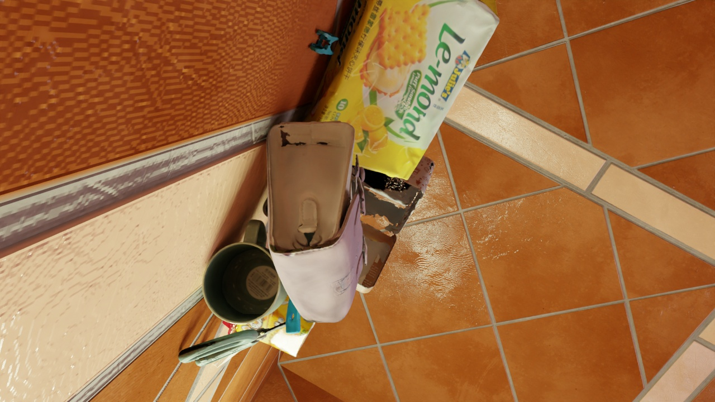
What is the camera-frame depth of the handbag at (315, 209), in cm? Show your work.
Edges: (311, 121), (316, 322)
Physical size across the line of sight: about 21.1 cm
Size in the image = sqrt((316 - 311)^2 + (322 - 121)^2) = 201 px
Focal length: about 510 px
Depth = focal length * physical size / size in the image = 510 * 21.1 / 201 = 53.5 cm
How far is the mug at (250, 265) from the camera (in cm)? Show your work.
Edges: (248, 222), (276, 309)
Physical size across the line of sight: about 10.3 cm
Size in the image = sqrt((276 - 248)^2 + (309 - 222)^2) = 91 px
Depth = focal length * physical size / size in the image = 510 * 10.3 / 91 = 57.7 cm
